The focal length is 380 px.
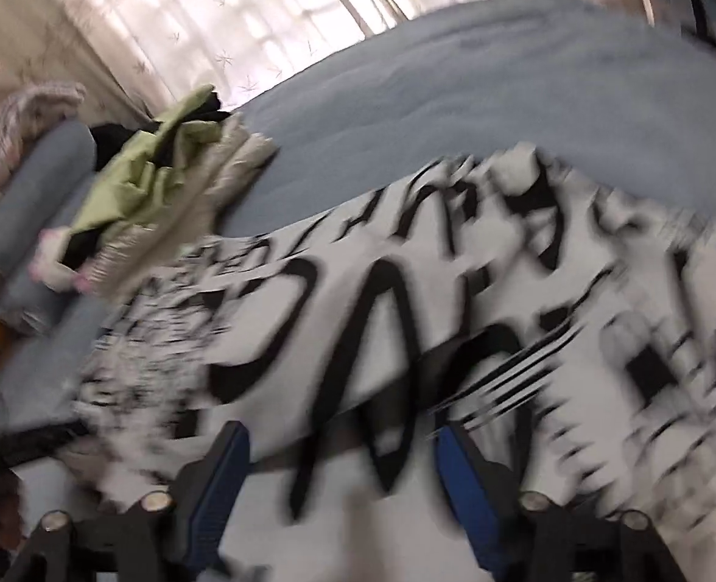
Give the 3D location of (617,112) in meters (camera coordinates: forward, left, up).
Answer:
(0.245, -0.230, 0.166)

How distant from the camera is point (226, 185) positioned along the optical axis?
0.481 m

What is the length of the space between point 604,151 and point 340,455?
0.908ft

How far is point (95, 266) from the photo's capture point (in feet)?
1.519

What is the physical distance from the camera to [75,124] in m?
0.844

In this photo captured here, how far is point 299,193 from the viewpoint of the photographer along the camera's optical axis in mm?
398

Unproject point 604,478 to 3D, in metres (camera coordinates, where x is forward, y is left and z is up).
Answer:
(0.100, -0.090, -0.064)

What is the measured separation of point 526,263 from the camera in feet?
0.600

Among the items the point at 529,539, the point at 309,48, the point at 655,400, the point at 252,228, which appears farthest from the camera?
the point at 309,48

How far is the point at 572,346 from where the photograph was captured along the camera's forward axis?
0.485 feet

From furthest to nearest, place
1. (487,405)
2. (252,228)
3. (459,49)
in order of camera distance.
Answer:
(459,49), (252,228), (487,405)

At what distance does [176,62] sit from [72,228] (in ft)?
3.296

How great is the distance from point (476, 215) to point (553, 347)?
0.293ft

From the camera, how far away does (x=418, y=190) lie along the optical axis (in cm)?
23.2

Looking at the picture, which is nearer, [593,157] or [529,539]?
[529,539]

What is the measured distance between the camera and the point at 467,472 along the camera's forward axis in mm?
85

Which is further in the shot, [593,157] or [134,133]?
[134,133]

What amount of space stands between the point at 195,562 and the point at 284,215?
1.157ft

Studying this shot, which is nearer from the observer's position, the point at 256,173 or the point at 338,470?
the point at 338,470

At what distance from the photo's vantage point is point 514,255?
18.7 cm

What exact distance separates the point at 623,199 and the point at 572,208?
44 mm

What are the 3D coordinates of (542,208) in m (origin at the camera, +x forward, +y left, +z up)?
(0.194, -0.106, 0.049)

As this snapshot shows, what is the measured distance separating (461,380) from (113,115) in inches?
66.13
